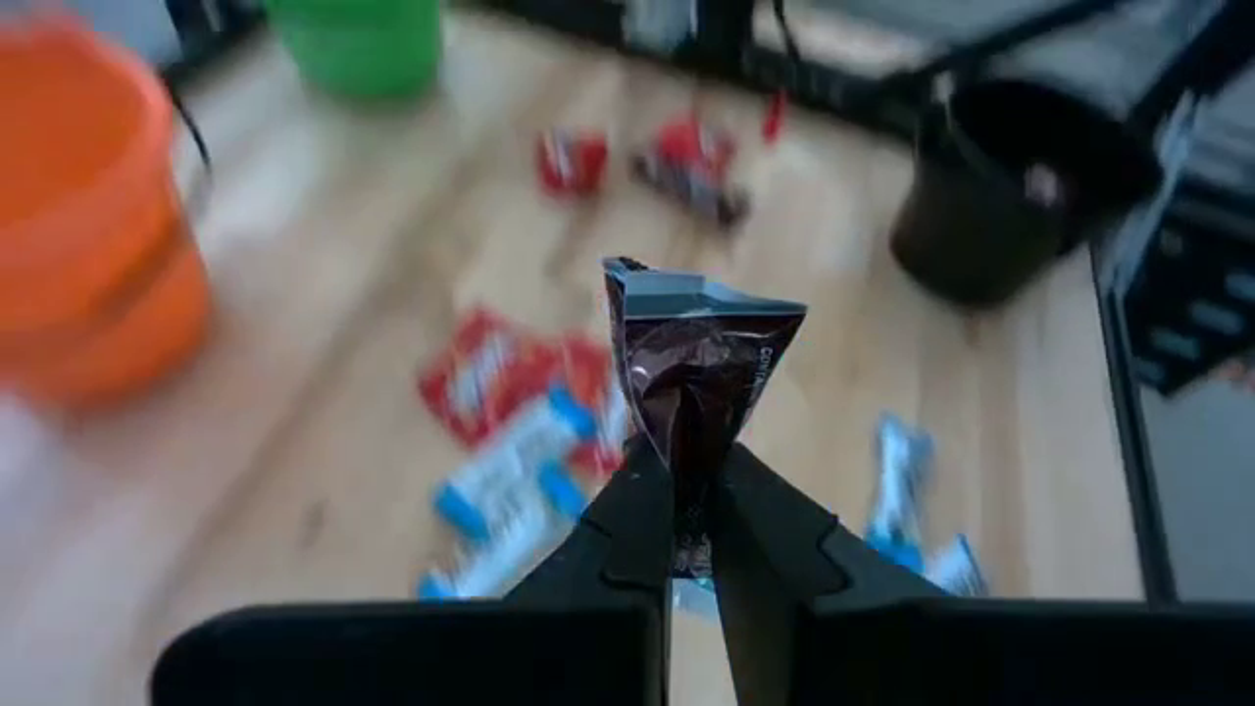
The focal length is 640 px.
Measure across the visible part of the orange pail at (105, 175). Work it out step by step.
True size ≈ 17.7 cm
Edge pixels: (105, 44), (105, 403)
Size in the image = 403 − 44 = 359 px
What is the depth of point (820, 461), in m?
0.38
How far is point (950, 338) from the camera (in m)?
0.45
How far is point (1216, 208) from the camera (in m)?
0.55
